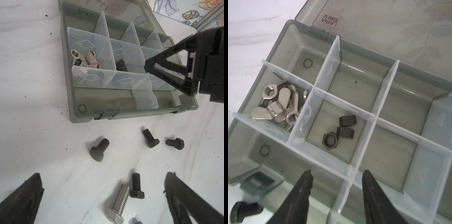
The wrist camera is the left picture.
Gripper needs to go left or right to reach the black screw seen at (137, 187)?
Right.
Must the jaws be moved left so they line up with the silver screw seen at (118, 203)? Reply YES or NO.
NO.
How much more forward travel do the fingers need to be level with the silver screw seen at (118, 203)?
4.5 cm.
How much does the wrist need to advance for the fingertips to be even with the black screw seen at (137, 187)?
6.7 cm.
